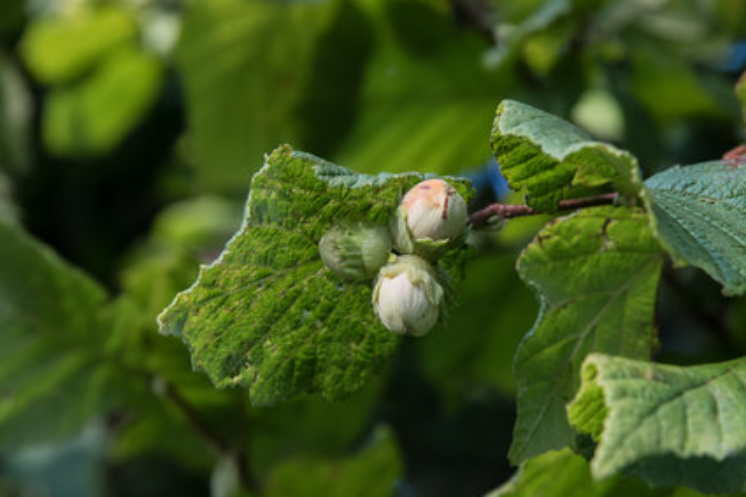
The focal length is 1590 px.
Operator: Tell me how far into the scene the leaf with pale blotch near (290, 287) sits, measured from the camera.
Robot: 37.7 cm, roughly.
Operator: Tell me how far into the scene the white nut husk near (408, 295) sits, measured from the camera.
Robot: 36.1 cm, roughly.
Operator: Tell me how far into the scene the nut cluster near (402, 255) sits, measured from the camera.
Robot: 37.1 cm, roughly.
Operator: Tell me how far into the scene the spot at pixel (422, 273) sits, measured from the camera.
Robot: 36.5 cm, roughly.
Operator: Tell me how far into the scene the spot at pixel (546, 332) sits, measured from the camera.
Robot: 38.3 cm, roughly.
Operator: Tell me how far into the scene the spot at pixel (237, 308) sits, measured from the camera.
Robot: 37.1 cm, roughly.
